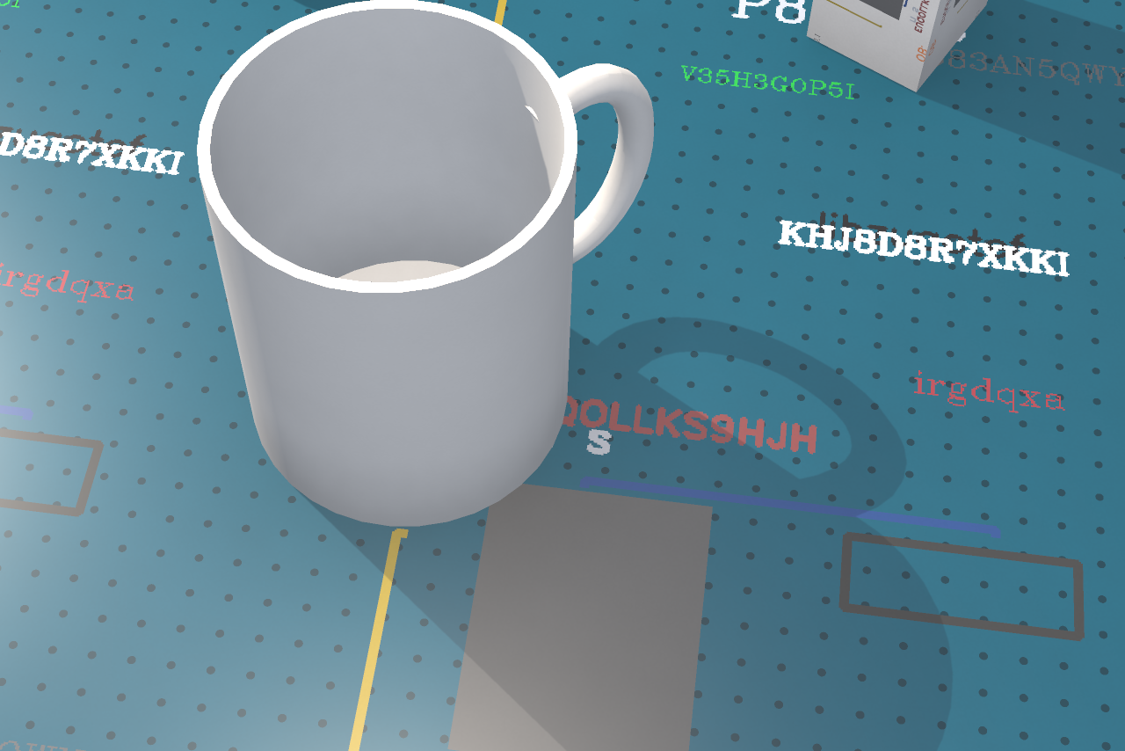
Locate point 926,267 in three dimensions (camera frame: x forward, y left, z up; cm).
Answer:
(57.8, -11.0, 3.2)

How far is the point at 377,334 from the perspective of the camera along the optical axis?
17.64 inches

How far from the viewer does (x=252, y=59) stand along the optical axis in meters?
0.47

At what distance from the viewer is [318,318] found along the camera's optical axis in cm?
44.7

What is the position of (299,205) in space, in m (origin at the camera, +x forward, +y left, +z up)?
(0.529, 0.073, 0.047)

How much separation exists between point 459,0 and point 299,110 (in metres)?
0.15

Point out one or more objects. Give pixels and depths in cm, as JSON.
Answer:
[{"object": "mug", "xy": [397, 196], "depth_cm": 54.5}]

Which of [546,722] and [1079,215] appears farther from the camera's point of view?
[1079,215]

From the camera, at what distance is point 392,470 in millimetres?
501

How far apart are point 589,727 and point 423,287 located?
0.13 metres

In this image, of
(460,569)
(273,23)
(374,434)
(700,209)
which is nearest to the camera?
(374,434)

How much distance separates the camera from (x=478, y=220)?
547mm

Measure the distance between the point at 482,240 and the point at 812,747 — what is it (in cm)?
17.1

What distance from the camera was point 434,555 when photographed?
52.3 cm

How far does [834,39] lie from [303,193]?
0.636 ft

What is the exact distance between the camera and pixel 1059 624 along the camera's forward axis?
515 millimetres

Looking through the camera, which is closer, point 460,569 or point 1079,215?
point 460,569

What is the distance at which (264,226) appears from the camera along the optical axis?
20.43 inches
